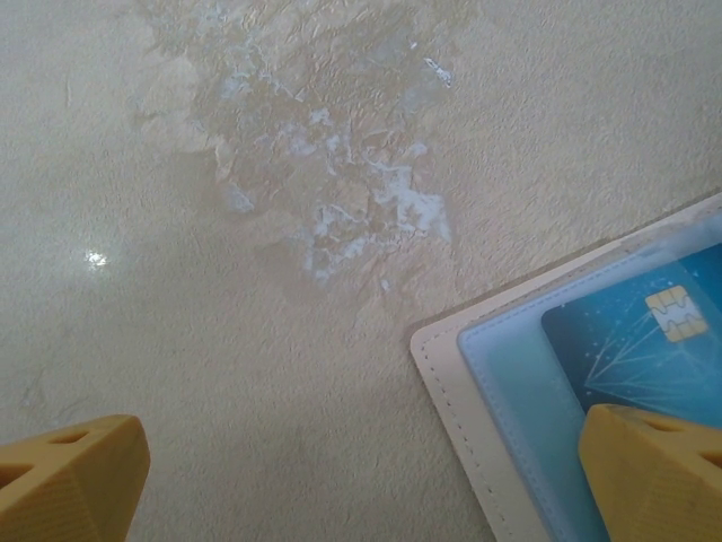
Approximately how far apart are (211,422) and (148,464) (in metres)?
0.023

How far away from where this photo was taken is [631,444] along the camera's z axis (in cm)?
7.6

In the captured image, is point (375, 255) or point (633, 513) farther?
point (375, 255)

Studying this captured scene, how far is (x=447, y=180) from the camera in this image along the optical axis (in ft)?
0.399

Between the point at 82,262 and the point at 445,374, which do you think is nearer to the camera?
the point at 445,374

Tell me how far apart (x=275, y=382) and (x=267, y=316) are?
0.018m

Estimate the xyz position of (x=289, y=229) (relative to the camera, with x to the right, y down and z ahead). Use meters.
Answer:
(-0.019, -0.011, 0.126)

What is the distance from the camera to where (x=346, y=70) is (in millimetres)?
135

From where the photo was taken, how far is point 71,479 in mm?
72

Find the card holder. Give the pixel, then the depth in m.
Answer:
(496,384), 0.107 m

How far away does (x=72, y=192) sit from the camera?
14.2cm

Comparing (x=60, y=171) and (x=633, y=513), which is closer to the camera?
(x=633, y=513)

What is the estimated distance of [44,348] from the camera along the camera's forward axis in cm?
13.1

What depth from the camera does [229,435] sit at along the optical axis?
0.116 metres

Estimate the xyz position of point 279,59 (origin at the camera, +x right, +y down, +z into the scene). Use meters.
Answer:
(-0.025, -0.067, 0.140)

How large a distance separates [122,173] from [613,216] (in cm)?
14.5

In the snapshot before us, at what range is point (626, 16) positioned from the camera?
0.123 metres

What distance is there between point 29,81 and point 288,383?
0.144m
